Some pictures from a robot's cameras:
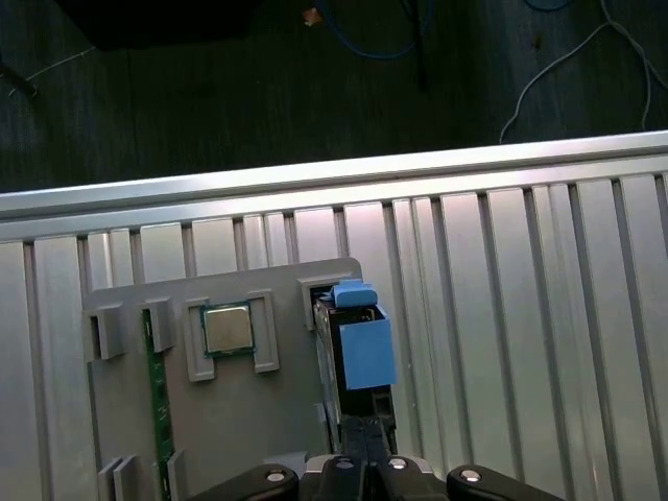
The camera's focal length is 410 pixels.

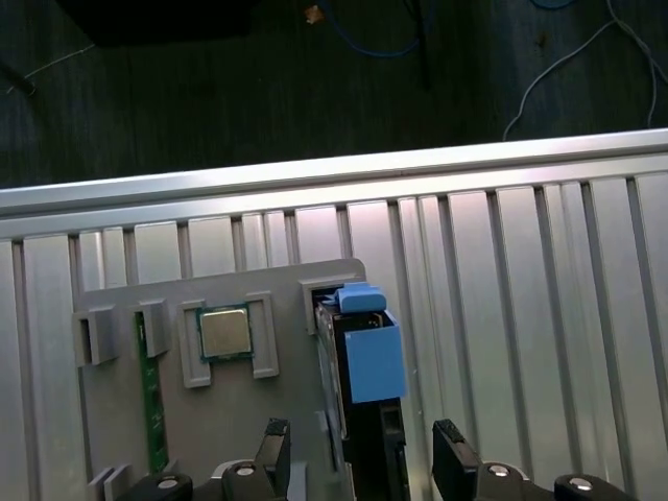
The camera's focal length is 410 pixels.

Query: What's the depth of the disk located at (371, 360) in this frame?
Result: About 0.150 meters.
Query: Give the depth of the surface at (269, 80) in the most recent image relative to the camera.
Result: About 1.130 meters.
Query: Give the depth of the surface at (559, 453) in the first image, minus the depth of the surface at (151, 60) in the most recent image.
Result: -0.783 meters.
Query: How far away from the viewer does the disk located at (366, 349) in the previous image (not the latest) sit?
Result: About 0.164 meters.
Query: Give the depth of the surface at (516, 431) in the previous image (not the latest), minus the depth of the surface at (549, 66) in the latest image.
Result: -0.877 meters.
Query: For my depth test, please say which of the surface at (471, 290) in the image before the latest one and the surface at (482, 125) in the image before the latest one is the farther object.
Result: The surface at (482, 125) in the image before the latest one.
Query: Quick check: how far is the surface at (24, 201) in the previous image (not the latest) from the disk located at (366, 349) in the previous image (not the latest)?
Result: About 0.294 meters.
